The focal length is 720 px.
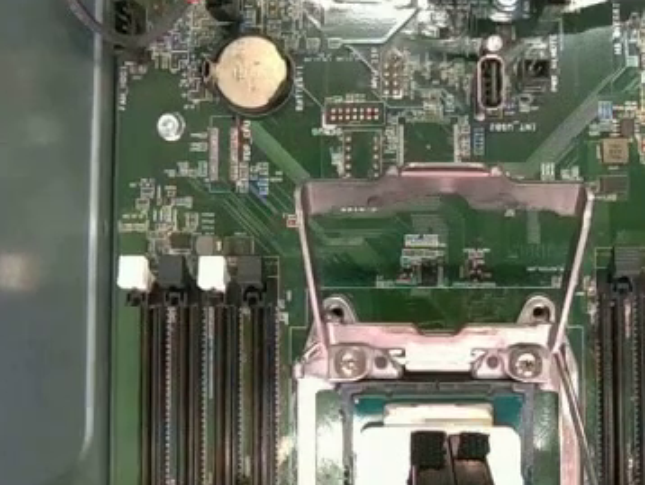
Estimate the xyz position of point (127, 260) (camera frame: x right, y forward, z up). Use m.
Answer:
(-0.049, 0.188, -0.004)

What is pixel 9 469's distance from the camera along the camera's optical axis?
6.61 inches

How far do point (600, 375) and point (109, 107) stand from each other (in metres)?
0.154

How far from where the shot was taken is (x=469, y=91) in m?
0.193

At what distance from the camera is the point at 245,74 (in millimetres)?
196

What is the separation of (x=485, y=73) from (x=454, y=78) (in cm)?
1.3

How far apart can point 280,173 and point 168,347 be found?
0.057m

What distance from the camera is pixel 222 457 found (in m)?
0.202

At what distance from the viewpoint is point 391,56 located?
19.6cm

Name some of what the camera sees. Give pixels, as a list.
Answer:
- cpu cover [444,184]

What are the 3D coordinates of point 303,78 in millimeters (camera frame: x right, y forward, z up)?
(-5, 200, 46)

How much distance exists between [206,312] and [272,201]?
0.035 meters

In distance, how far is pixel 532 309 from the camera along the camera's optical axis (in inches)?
7.50

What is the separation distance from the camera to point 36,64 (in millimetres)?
173

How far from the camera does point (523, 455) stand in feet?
0.616
